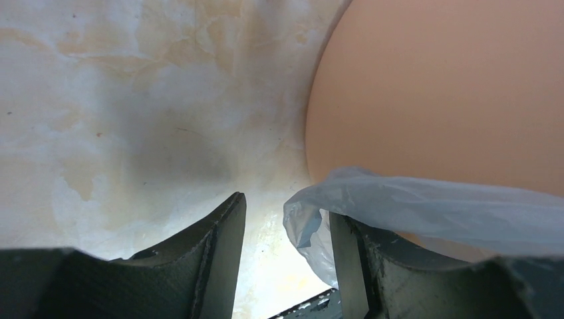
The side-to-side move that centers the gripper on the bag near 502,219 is 6.1 centimetres right.
